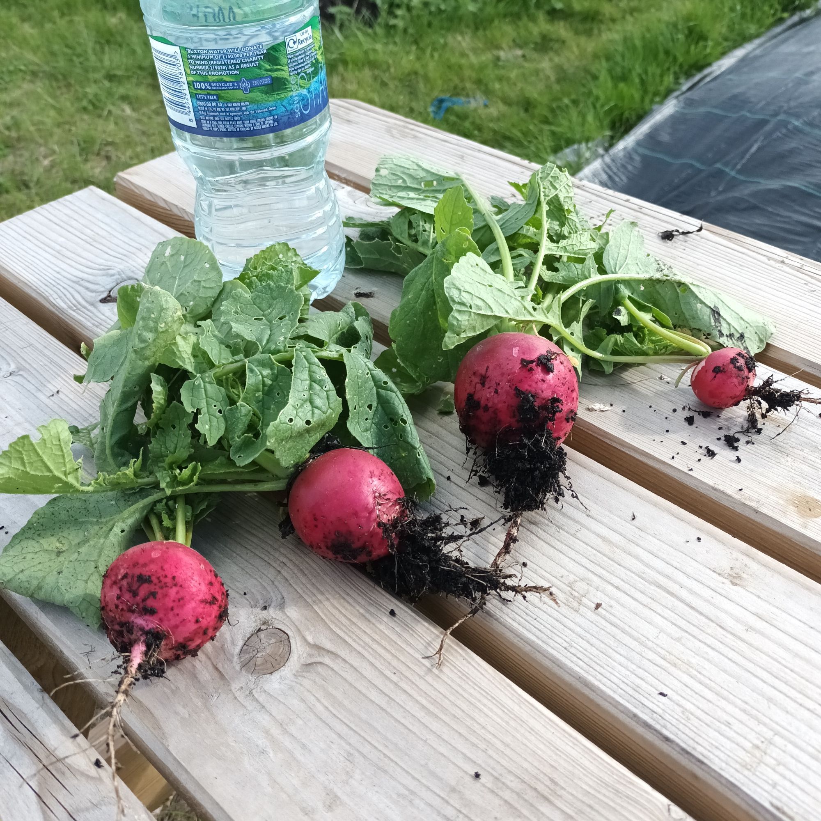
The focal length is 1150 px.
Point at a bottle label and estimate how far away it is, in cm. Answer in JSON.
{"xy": [243, 84], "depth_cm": 48.6}
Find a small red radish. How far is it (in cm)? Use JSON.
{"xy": [157, 615], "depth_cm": 40.3}
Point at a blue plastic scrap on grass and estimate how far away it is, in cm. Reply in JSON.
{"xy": [453, 102], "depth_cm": 97.4}
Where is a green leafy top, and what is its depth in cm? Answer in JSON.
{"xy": [532, 278], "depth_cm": 49.3}
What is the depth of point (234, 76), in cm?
48.3
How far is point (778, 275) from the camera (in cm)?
57.2
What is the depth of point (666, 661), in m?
0.419
